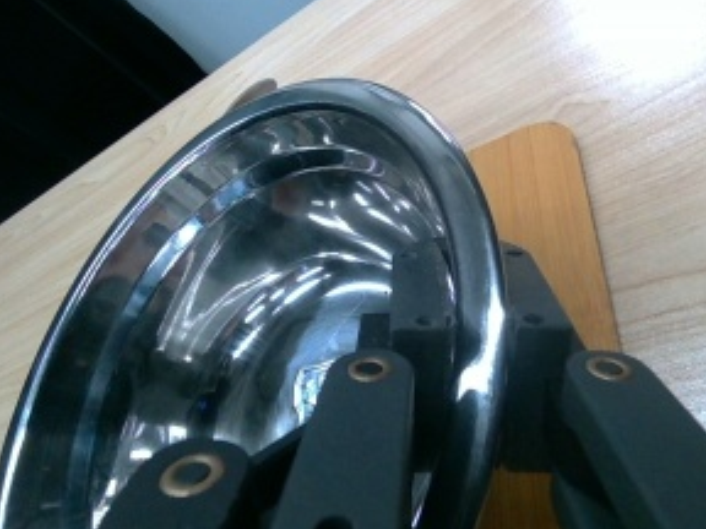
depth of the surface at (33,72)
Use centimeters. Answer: Approximately 134.4 centimeters.
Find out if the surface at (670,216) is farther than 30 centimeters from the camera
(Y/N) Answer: N.
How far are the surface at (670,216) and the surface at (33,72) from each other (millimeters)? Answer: Approximately 1548 millimeters.
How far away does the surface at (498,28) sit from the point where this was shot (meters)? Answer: Approximately 0.203 meters.
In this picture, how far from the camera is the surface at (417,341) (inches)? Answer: Approximately 3.0 inches.
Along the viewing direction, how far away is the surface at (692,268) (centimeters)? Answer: Approximately 11.1 centimeters.
